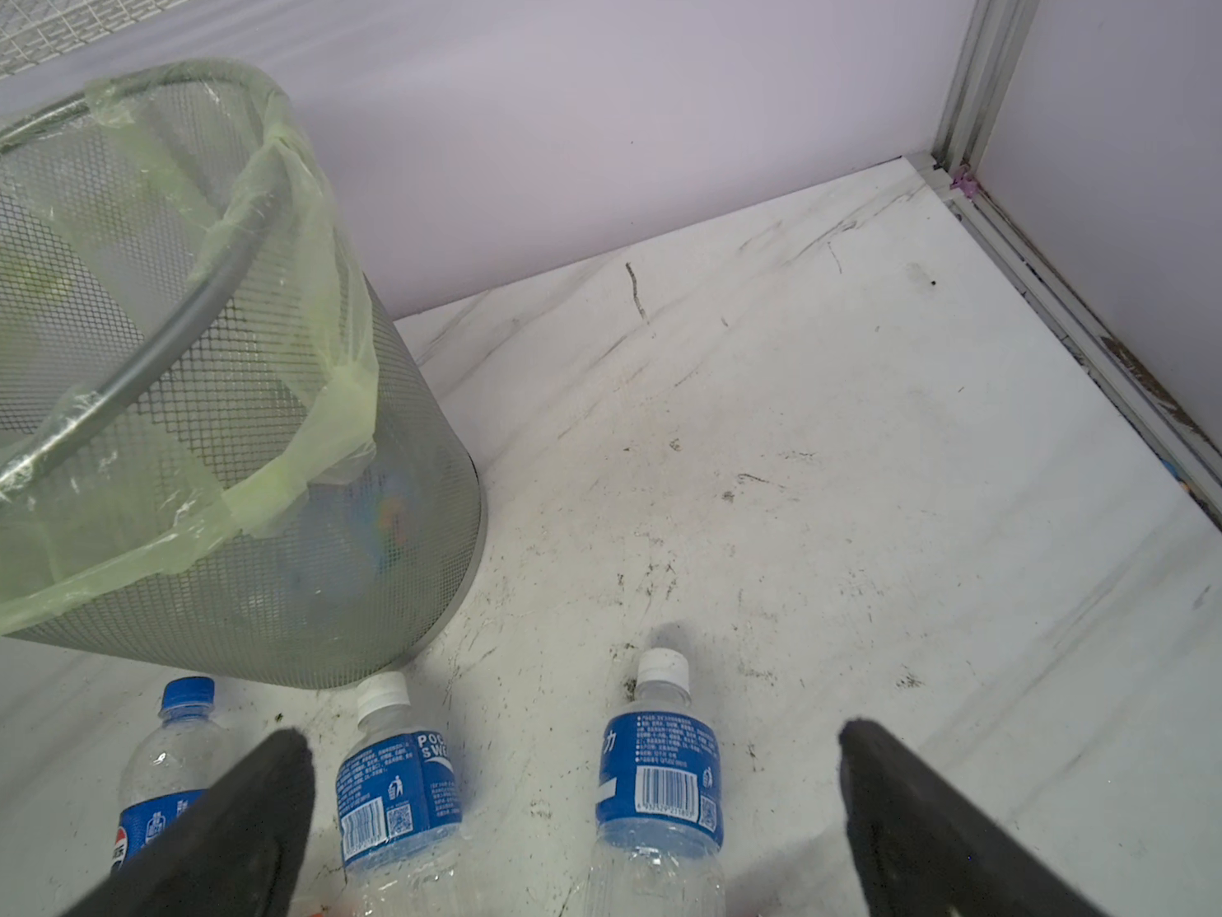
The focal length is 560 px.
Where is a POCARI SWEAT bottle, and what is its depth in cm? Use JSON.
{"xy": [656, 881], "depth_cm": 26.9}
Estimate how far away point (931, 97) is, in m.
0.51
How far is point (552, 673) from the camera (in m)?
0.37
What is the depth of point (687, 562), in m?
0.38
